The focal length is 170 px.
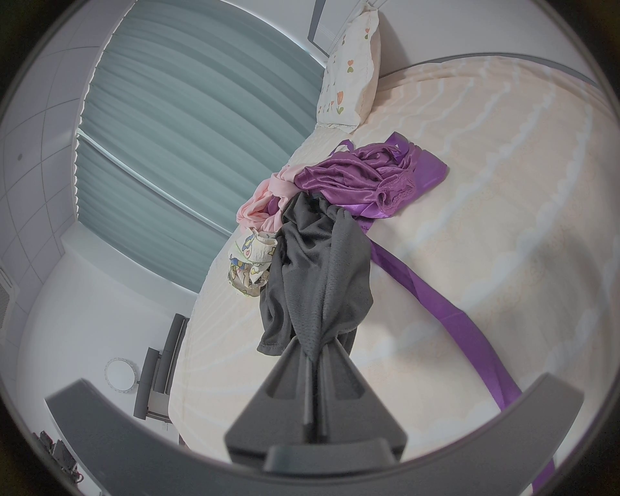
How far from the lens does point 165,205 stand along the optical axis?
4.781ft

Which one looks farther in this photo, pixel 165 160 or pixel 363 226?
pixel 165 160

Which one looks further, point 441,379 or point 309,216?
point 309,216

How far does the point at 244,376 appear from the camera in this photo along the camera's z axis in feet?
0.821

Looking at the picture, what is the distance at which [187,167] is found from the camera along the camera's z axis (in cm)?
126.4

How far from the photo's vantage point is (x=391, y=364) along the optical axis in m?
0.113

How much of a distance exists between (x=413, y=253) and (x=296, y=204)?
0.606 feet

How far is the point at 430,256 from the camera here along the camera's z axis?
0.132 metres

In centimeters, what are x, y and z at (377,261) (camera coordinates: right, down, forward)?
(7.4, 1.4, 17.6)

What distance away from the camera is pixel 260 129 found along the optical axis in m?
1.170

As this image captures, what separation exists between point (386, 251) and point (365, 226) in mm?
53

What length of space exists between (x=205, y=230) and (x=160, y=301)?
1.510 meters

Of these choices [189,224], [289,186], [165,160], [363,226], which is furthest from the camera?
[189,224]

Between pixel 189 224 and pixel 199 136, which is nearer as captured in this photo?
pixel 199 136

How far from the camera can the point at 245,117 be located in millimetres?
1085

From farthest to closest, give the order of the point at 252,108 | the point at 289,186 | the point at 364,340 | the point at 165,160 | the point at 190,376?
the point at 165,160
the point at 252,108
the point at 190,376
the point at 289,186
the point at 364,340

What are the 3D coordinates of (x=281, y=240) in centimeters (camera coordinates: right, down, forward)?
(-4.3, -1.2, 25.3)

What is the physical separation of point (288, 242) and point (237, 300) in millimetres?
337

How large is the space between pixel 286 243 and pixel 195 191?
1720 mm

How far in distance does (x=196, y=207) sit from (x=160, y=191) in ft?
1.446

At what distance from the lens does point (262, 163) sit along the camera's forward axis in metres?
1.364

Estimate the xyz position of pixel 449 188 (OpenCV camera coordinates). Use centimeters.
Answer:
(14.9, -6.4, 14.0)

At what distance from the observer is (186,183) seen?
1.362 metres
